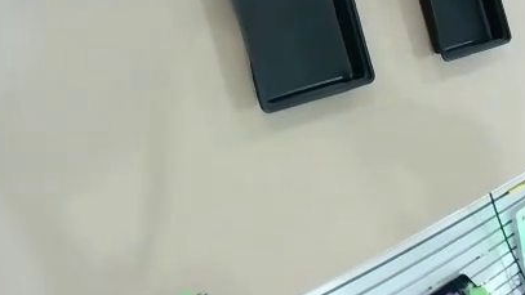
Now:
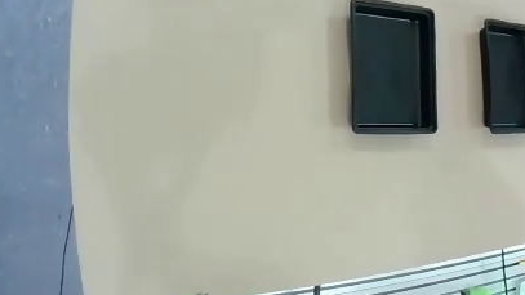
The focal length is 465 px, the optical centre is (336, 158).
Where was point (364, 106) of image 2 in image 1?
[269, 75]
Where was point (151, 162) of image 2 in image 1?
[27, 228]
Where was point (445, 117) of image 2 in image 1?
[382, 56]
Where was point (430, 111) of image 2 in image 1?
[360, 55]
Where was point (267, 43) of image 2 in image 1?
[123, 30]
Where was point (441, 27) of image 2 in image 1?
out of view
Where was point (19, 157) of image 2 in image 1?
out of view
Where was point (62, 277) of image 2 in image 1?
out of view
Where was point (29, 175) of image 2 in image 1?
out of view
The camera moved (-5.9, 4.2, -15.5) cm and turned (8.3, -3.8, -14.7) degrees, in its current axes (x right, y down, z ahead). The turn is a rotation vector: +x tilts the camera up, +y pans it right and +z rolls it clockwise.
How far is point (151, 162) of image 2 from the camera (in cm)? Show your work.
Same point in image 1: (27, 228)
Lens distortion: too large to triangulate
Depth by eye ≈ 54.3 cm
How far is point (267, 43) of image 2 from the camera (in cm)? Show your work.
Same point in image 1: (123, 30)
Lens distortion: too large to triangulate
Depth by eye ≈ 59.9 cm
